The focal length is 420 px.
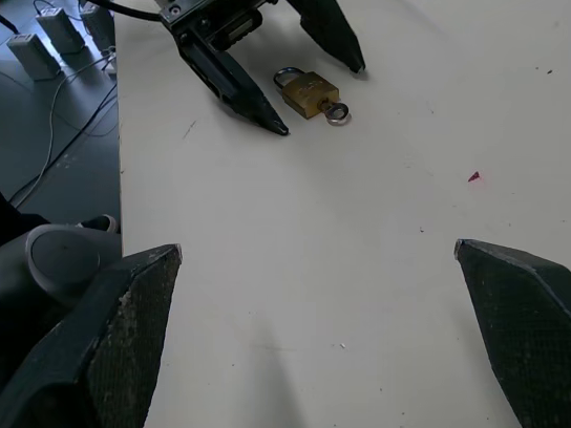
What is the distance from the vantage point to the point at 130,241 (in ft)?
0.626

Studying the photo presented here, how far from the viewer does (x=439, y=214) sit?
16.6cm

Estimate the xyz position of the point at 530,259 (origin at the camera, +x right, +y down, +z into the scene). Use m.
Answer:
(0.049, 0.009, 0.081)

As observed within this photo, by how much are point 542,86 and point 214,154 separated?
0.541 feet

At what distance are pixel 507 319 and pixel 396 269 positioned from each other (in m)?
0.075

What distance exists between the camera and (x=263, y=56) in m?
0.253

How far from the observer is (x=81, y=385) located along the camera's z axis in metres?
0.054

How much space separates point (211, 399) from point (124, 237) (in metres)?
0.092

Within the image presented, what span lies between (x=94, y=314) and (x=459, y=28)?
25.1cm

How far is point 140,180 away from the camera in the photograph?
0.704 feet

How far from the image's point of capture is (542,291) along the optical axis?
72 mm

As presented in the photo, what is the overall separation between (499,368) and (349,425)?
0.063 metres

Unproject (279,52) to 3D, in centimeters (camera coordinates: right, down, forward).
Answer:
(-0.4, -10.1, 25.4)

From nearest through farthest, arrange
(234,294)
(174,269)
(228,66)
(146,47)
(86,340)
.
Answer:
(86,340) < (174,269) < (234,294) < (228,66) < (146,47)

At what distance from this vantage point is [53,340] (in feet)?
0.201

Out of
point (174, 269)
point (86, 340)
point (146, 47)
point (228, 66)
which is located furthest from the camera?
point (146, 47)

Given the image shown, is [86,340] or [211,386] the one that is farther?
[211,386]

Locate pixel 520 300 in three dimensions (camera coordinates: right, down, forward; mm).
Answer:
(45, 17, 78)

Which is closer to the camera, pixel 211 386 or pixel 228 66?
pixel 211 386

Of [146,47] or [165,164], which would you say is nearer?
[165,164]

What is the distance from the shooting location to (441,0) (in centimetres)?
25.9

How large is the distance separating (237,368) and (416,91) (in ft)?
0.536

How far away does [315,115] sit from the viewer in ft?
0.718
